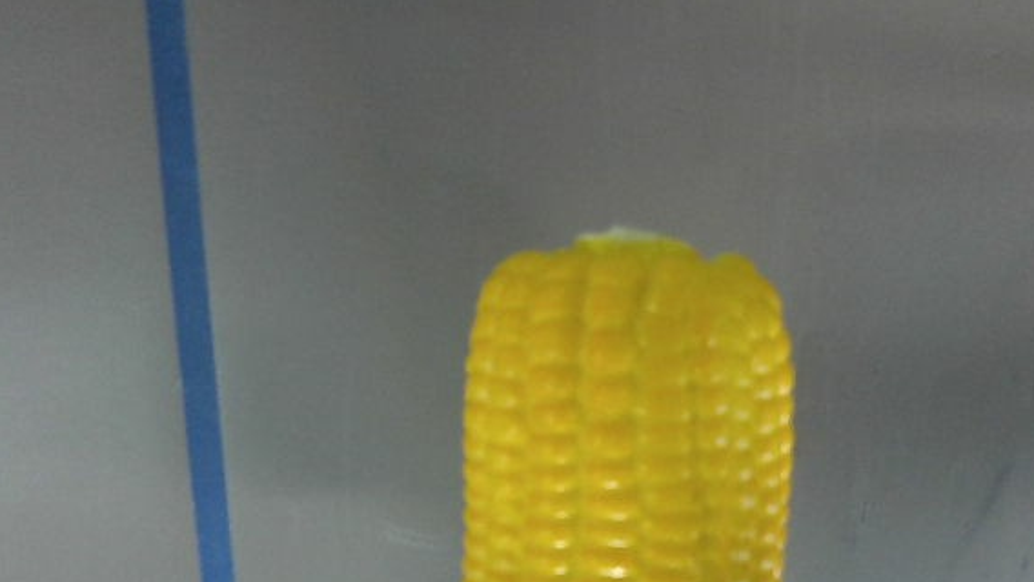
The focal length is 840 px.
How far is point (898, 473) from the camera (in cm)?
20.5
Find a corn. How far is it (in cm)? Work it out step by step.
Position in the image: (630, 441)
Endpoints: (465, 540), (784, 543)
Span in pixels = √((784 − 465)² + (543 − 540)²) = 319 px
Physical span ≈ 4.7 cm
Depth = focal length × physical span / span in pixels = 840 × 4.7 / 319 = 12.4 cm
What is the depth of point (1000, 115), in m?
0.19
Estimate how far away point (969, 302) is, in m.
0.20
